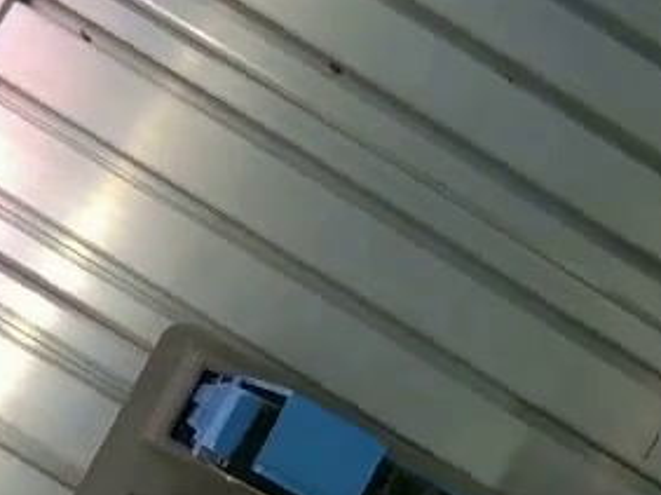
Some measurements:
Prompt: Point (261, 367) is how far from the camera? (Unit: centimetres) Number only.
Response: 37.3

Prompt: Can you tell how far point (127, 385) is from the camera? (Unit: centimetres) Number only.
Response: 36.6

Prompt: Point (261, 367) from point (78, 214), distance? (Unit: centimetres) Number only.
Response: 9.7

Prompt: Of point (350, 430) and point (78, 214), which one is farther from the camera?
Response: point (78, 214)

